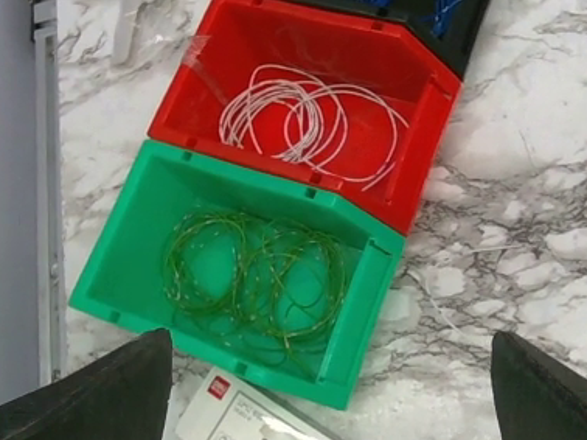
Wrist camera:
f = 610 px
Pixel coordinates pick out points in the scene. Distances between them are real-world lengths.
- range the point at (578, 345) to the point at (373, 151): 201 millimetres.
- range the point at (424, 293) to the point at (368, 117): 144 millimetres.
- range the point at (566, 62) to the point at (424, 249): 178 millimetres.
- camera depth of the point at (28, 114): 606 millimetres.
